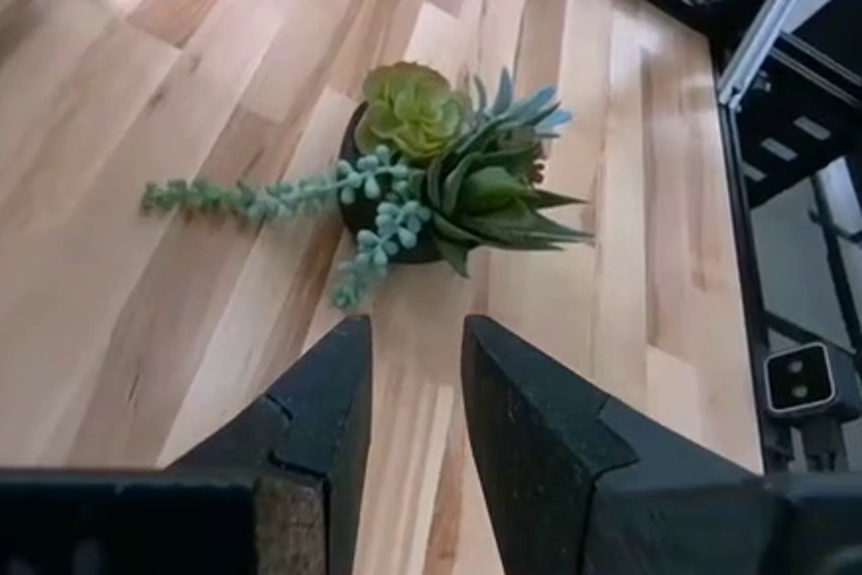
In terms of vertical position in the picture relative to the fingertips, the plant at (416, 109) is further up.
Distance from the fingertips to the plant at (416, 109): 0.241 m.
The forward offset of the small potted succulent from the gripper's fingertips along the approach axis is 0.201 m.
